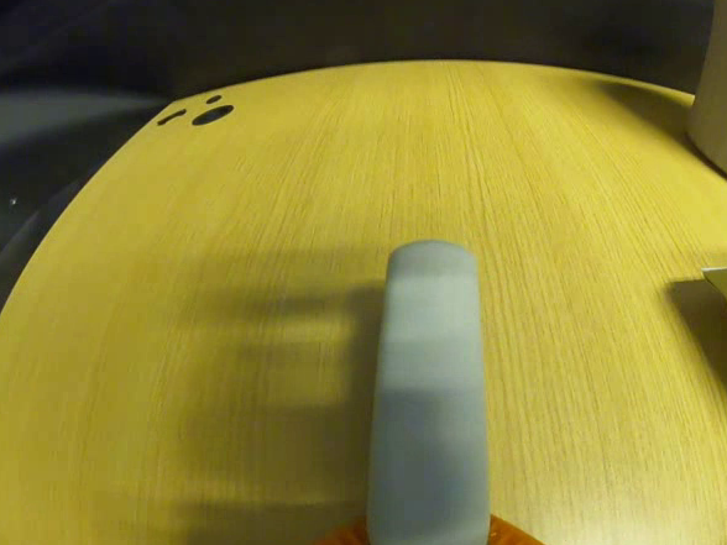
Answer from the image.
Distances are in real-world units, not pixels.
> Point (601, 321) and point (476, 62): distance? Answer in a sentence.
The direct distance between point (601, 321) and point (476, 62) works out to 44.3 cm.
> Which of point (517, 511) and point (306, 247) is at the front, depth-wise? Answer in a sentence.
Looking at point (517, 511) and point (306, 247), the camera sits closer to point (517, 511).
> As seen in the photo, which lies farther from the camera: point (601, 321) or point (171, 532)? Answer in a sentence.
Depth comparison of point (601, 321) and point (171, 532): the farther is point (601, 321).
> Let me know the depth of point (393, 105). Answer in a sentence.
Looking through the camera, point (393, 105) is about 35.9 cm away.
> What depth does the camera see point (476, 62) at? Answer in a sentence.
Measured from the camera, point (476, 62) is 44.2 cm away.
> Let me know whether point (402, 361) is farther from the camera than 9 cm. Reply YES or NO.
YES
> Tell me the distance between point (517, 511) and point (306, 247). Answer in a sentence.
In the real scene, point (517, 511) and point (306, 247) are separated by 19.1 cm, point to point.
